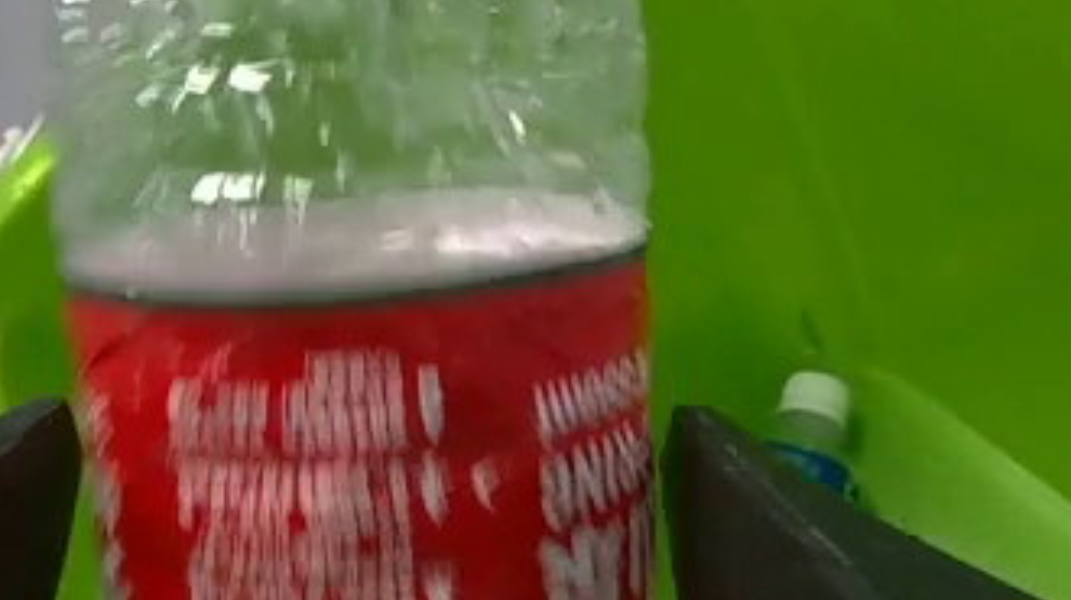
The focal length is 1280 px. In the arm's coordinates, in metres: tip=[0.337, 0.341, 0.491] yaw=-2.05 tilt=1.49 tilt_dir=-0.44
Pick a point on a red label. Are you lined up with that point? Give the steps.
Red label: pixel (374, 510)
Spot straight below the gripper: (365, 429)
Gap right in the image ≈ 0.010 m
Gap up in the image ≈ -0.020 m
Image right, in the arm's axes = (cos(yaw), sin(yaw)) = (cos(-2.05), sin(-2.05)) = (-0.461, -0.887)
Image up, in the arm's axes = (-sin(yaw), cos(yaw)) = (0.887, -0.461)
Move = gap right * image right + gap up * image up = 0.010 * (-0.461, -0.887) + (-0.020) * (0.887, -0.461) = (-0.022, 0.000) m
New position = tip + move = (0.337, 0.341) + (-0.022, 0.000) = (0.315, 0.341) m
Length of the move = sqrt((-0.022)^2 + 0.000^2) = 0.022 m
Lined up (within 0.02 m)? 0.022 >= 0.02, so no
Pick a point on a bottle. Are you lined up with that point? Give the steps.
Bottle: pixel (345, 111)
Spot straight below the gripper: (365, 429)
Gap right in the image ≈ 0.015 m
Gap up in the image ≈ 0.015 m
Image right, in the arm's axes = (cos(yaw), sin(yaw)) = (cos(-2.05), sin(-2.05)) = (-0.461, -0.887)
Image up, in the arm's axes = (-sin(yaw), cos(yaw)) = (0.887, -0.461)
Move = gap right * image right + gap up * image up = 0.015 * (-0.461, -0.887) + 0.015 * (0.887, -0.461) = (0.006, -0.020) m
New position = tip + move = (0.337, 0.341) + (0.006, -0.020) = (0.343, 0.321) m
Length of the move = sqrt(0.006^2 + (-0.020)^2) = 0.021 m
Lined up (within 0.02 m)? 0.021 >= 0.02, so no
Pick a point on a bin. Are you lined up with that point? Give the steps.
Bin: pixel (1040, 121)
Spot straight below the gripper: (365, 429)
Gap right in the image ≈ 0.104 m
Gap up in the image ≈ 0.160 m
Image right, in the arm's axes = (cos(yaw), sin(yaw)) = (cos(-2.05), sin(-2.05)) = (-0.461, -0.887)
Image up, in the arm's axes = (-sin(yaw), cos(yaw)) = (0.887, -0.461)
Move = gap right * image right + gap up * image up = 0.104 * (-0.461, -0.887) + 0.160 * (0.887, -0.461) = (0.094, -0.166) m
New position = tip + move = (0.337, 0.341) + (0.094, -0.166) = (0.431, 0.175) m
Length of the move = sqrt(0.094^2 + (-0.166)^2) = 0.191 m
Lined up (within 0.02 m)? 0.191 >= 0.02, so no
